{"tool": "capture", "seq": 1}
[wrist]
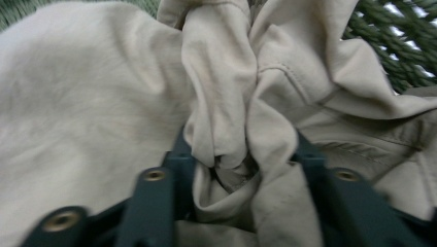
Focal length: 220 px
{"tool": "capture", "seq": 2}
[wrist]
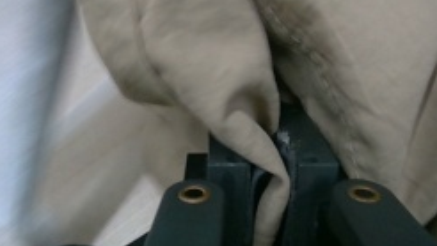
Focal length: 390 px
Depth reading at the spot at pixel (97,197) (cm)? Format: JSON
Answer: {"estimate_cm": 17.8}
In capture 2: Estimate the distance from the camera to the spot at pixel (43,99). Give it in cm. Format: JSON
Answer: {"estimate_cm": 20.0}
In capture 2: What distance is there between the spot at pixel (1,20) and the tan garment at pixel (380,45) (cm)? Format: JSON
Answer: {"estimate_cm": 21.8}
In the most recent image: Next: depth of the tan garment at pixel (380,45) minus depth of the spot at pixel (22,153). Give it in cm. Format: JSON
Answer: {"estimate_cm": -10.5}
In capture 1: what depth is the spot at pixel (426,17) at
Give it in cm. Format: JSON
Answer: {"estimate_cm": 17.2}
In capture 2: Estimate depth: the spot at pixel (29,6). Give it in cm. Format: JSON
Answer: {"estimate_cm": 22.5}
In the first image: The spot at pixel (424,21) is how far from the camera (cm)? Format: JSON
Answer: {"estimate_cm": 17.3}
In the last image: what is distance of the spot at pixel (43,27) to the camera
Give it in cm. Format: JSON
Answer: {"estimate_cm": 21.9}
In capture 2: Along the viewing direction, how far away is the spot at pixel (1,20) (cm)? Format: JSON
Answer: {"estimate_cm": 22.3}
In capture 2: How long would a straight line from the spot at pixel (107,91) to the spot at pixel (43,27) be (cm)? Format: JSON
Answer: {"estimate_cm": 6.1}
